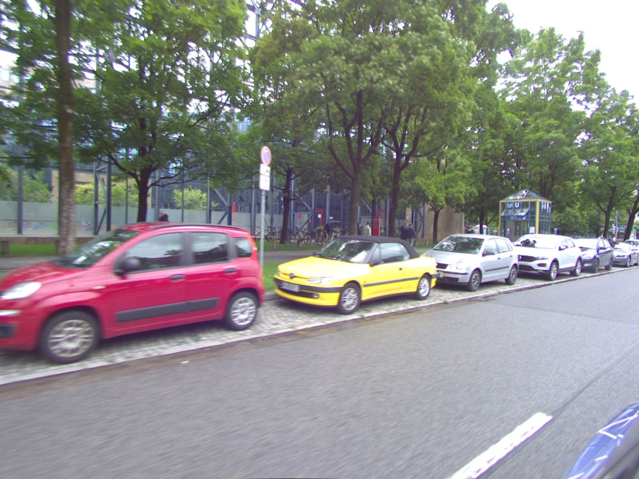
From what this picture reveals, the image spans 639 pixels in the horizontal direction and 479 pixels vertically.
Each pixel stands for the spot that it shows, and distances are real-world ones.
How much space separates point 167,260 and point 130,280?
1098 millimetres

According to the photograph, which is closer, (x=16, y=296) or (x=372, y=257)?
(x=16, y=296)

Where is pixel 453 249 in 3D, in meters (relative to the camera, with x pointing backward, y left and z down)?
(-11.36, -3.74, 0.27)

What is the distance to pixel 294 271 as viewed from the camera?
24.1 ft

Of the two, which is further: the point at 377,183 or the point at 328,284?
the point at 377,183

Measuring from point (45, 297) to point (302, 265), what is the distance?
4.34m

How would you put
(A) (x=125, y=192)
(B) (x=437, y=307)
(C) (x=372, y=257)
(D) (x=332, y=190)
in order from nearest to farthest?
(C) (x=372, y=257) → (B) (x=437, y=307) → (A) (x=125, y=192) → (D) (x=332, y=190)

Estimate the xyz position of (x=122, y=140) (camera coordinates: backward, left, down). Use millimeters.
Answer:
(-13219, 6798, -3294)

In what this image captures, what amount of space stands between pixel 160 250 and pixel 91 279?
1.53m

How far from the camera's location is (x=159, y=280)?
489 centimetres

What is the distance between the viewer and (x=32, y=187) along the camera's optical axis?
30880 millimetres

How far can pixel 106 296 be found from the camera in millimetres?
4434

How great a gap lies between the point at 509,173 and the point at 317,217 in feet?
63.6

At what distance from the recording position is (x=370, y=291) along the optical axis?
774cm

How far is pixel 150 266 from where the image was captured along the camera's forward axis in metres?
5.72

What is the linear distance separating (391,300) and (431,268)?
1337 millimetres

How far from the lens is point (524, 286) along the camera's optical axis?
467 inches

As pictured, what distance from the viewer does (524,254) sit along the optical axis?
1433 centimetres

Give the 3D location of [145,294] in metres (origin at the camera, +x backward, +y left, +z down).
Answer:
(-4.76, 2.14, 0.66)

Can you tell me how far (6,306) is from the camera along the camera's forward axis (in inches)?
154

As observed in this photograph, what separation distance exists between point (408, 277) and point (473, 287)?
10.2ft

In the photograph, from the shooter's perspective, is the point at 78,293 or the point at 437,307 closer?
the point at 78,293

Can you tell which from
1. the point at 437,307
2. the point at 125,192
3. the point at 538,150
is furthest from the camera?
the point at 538,150
